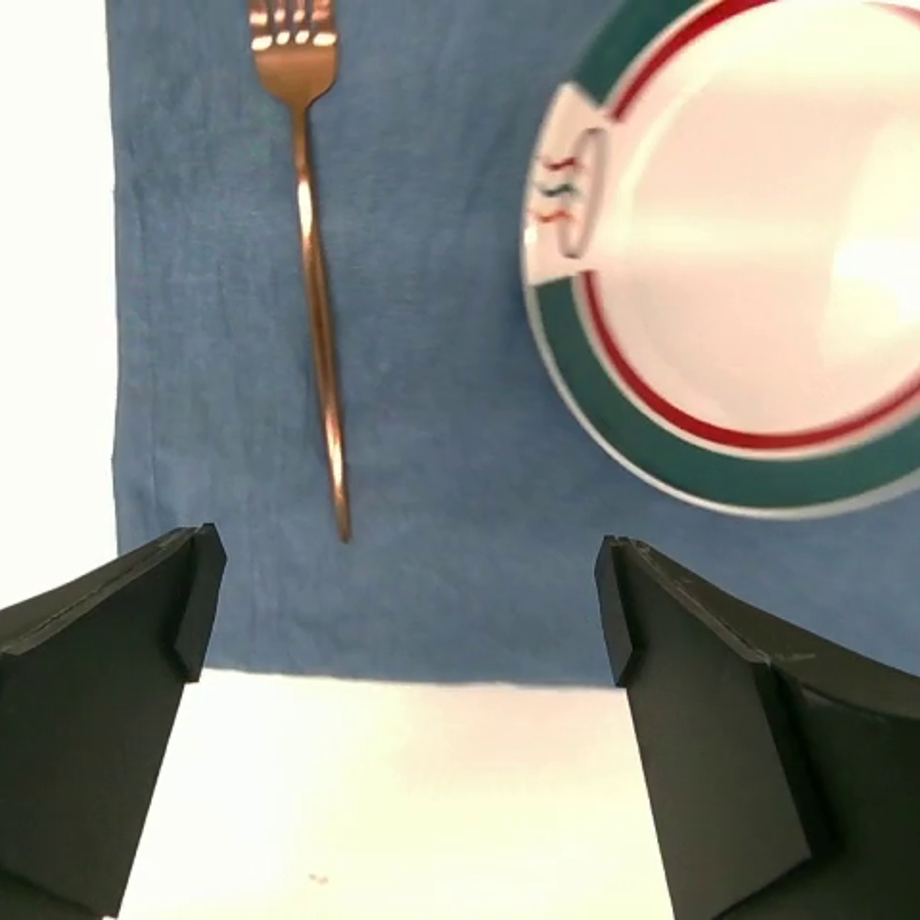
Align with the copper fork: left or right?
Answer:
Left
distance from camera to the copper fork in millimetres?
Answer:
Roughly 238 mm
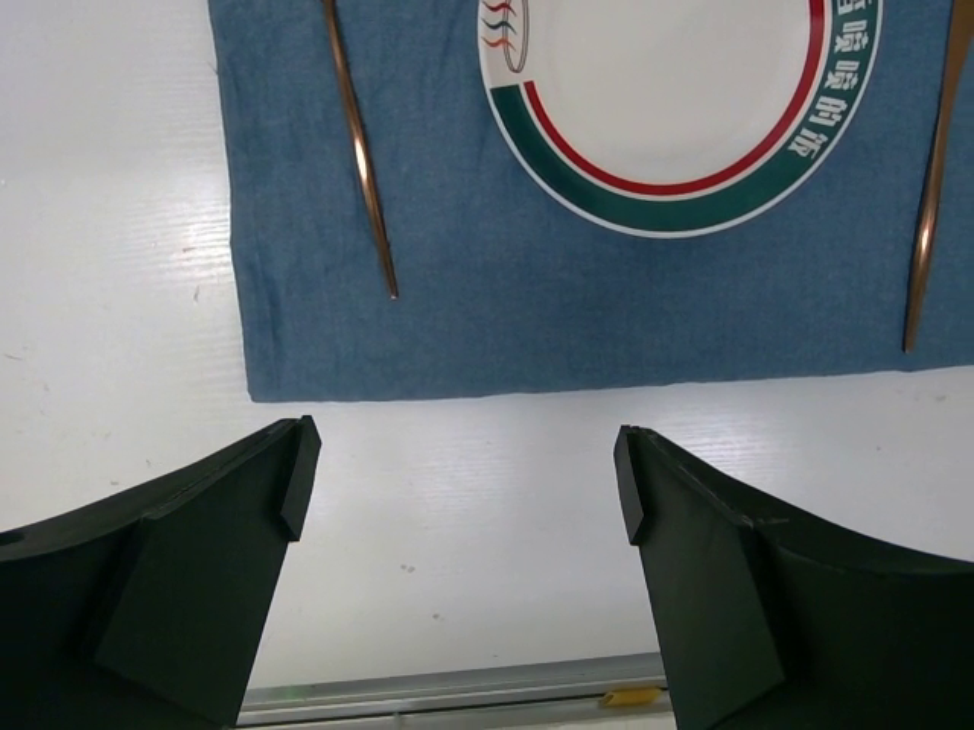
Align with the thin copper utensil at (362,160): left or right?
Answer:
Left
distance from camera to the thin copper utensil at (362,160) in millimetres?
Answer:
Roughly 319 mm
